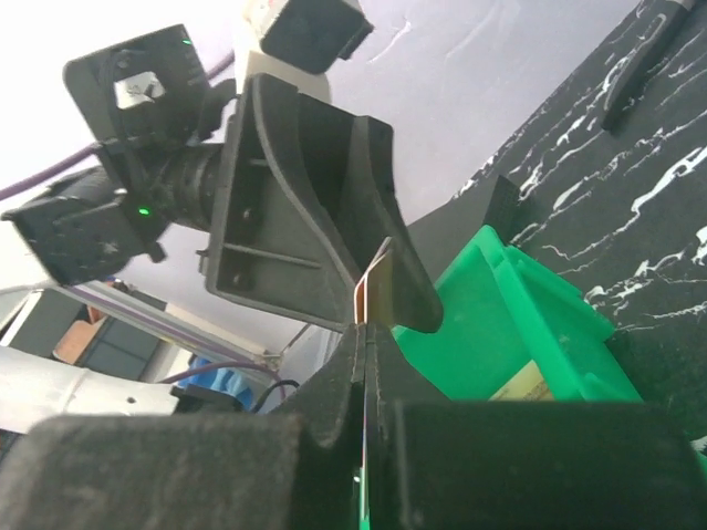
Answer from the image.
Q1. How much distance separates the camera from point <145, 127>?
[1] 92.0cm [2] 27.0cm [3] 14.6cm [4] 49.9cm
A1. 2

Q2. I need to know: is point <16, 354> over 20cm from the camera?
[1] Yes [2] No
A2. 1

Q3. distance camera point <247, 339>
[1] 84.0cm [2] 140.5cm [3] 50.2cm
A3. 1

